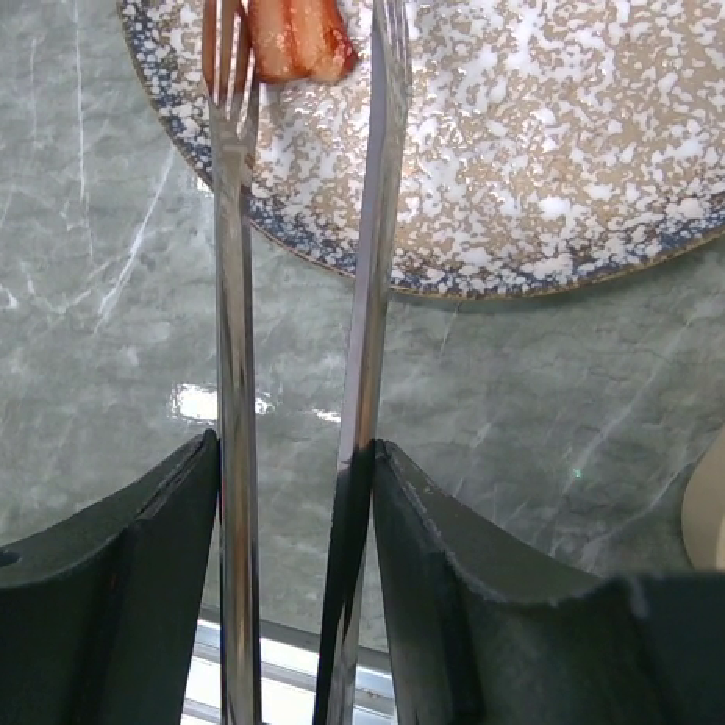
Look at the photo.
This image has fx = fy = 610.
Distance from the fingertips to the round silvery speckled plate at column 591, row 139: 149 millimeters.
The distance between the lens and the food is 218 millimeters.
